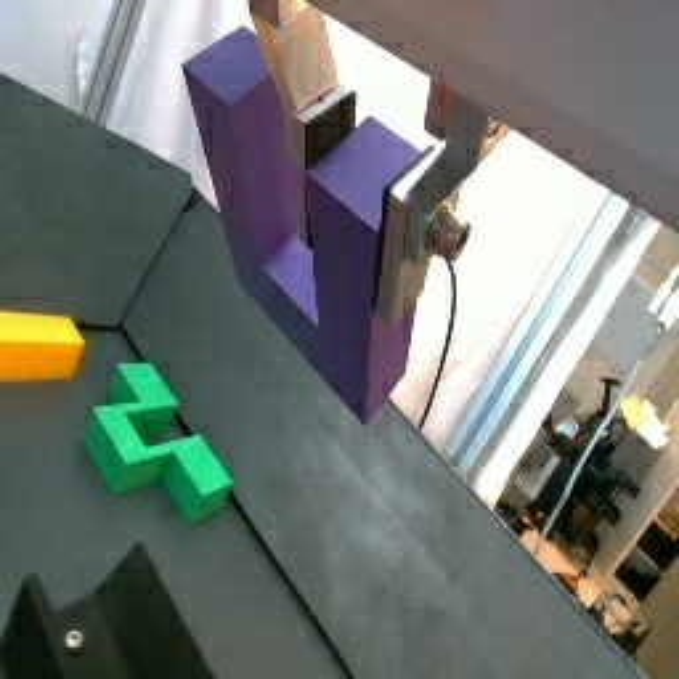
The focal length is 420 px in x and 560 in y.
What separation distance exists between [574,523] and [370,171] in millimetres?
4439

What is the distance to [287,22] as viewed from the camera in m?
0.11

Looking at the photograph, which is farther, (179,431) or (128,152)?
(128,152)

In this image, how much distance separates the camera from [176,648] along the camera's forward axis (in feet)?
0.94

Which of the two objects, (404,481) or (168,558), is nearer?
(168,558)

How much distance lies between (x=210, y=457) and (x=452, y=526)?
27.2 centimetres

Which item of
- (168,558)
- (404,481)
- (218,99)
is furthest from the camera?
(404,481)

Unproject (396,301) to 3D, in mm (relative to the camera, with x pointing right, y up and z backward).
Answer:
(19, 9, -125)

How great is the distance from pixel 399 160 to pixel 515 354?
1.475ft

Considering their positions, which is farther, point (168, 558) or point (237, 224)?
point (168, 558)

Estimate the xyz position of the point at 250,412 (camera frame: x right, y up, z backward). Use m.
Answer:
(-0.100, -0.065, -0.512)

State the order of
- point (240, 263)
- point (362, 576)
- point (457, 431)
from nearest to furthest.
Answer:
point (240, 263), point (362, 576), point (457, 431)

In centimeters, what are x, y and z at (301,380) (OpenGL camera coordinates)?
(-3.9, -3.7, -53.4)

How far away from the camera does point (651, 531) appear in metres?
3.79

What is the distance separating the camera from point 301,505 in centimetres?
46.4

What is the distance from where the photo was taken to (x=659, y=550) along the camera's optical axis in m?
3.76

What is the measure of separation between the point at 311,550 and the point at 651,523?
460.9 cm

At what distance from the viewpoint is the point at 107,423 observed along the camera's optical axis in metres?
0.39

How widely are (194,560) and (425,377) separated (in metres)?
0.35

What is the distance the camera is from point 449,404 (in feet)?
1.87

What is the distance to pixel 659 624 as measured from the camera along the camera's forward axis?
2.18m

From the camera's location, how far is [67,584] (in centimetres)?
30.5

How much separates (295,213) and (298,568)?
0.33 metres
